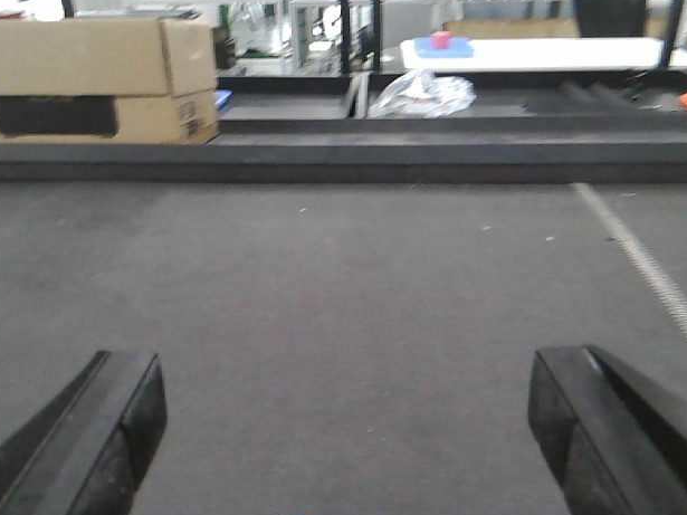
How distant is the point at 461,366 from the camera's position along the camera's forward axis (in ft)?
2.00

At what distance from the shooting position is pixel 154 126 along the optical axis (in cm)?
103.8

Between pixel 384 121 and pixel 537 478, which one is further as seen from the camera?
pixel 384 121

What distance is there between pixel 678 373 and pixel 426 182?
0.54m

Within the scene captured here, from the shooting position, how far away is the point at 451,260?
79.4 centimetres

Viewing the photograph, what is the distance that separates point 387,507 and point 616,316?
0.38 m

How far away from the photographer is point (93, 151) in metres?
1.04

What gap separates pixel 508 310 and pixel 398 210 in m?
0.30

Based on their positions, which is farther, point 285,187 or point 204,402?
point 285,187

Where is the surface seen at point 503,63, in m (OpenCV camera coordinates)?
(0.611, -0.747, 2.124)

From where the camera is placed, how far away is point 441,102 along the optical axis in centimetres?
164.3

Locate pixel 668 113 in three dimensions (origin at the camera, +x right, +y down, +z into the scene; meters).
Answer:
(0.742, -0.331, 1.278)

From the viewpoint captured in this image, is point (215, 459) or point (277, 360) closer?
point (215, 459)

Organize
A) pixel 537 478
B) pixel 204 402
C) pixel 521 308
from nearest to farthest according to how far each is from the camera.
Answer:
pixel 537 478 < pixel 204 402 < pixel 521 308

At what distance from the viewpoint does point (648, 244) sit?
81.8cm

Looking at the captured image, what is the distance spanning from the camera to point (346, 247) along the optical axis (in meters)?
0.83

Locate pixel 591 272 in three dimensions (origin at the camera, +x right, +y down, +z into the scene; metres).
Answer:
(0.334, 0.019, 0.759)

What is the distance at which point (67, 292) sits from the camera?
754mm

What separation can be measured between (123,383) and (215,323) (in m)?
0.60

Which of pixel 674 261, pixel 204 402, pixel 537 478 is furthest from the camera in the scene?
pixel 674 261

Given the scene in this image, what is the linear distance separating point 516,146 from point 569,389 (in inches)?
37.29

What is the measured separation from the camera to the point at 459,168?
1010 mm

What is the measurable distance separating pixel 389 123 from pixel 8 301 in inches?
32.90
